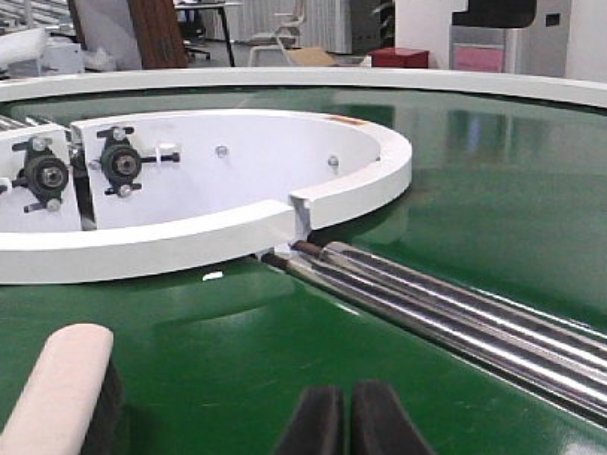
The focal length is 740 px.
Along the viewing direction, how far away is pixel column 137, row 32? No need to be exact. around 207 cm
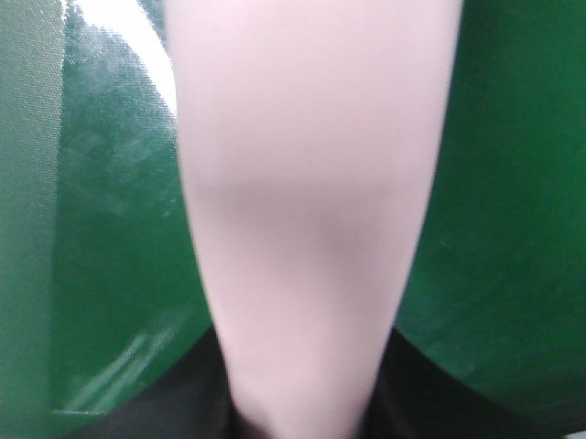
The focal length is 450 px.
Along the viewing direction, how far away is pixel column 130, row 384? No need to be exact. around 24 cm
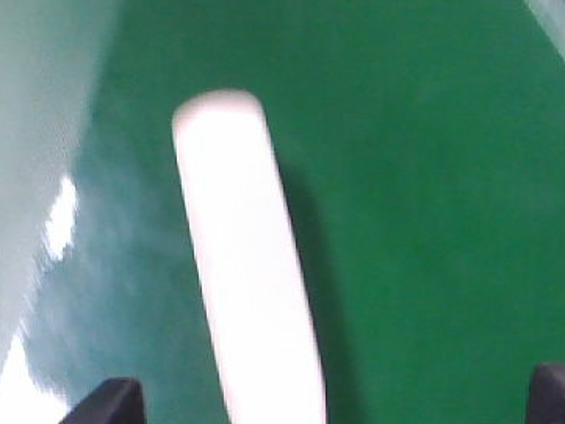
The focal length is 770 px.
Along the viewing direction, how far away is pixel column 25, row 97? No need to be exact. around 40 cm
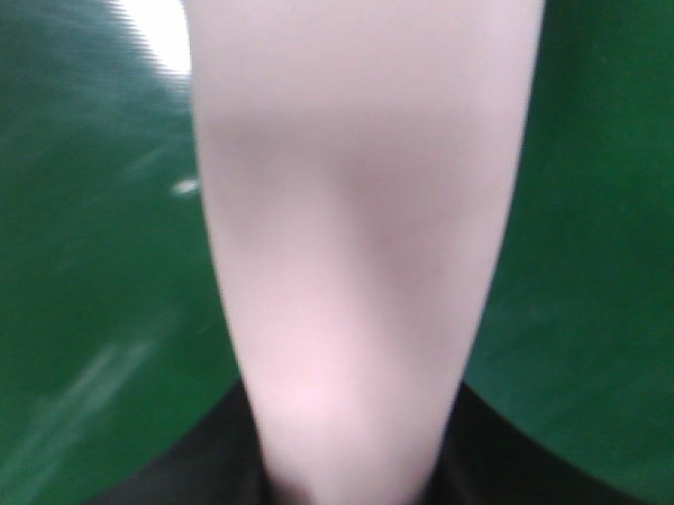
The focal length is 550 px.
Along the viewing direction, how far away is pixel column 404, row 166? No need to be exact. around 7 cm
